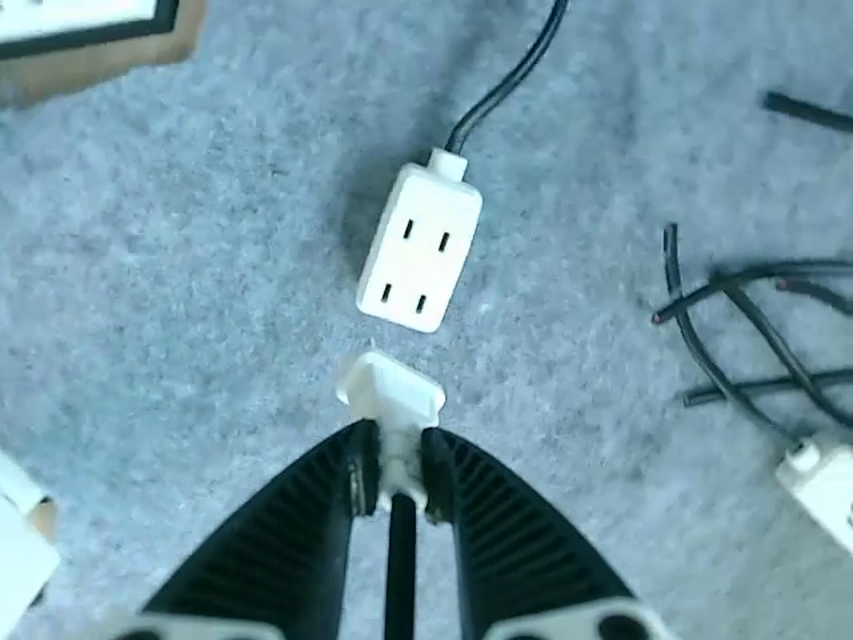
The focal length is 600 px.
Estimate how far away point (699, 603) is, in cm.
28.4
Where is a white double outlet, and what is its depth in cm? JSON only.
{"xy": [417, 251], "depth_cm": 19.1}
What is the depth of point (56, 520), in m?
0.235
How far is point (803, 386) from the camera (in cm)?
23.3
